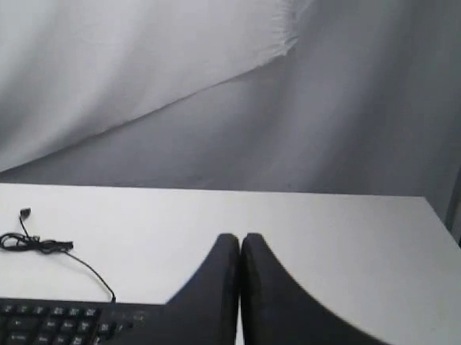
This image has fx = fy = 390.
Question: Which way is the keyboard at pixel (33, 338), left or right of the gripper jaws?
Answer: Looks like left.

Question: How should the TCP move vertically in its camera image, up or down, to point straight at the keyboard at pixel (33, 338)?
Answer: Move down in the image.

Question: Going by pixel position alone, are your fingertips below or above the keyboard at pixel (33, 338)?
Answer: The fingertips appear above the keyboard at pixel (33, 338) in the photo.

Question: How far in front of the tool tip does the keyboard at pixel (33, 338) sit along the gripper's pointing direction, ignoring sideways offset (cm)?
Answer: The keyboard at pixel (33, 338) is 24.2 cm ahead.

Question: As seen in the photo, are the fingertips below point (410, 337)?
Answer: No.

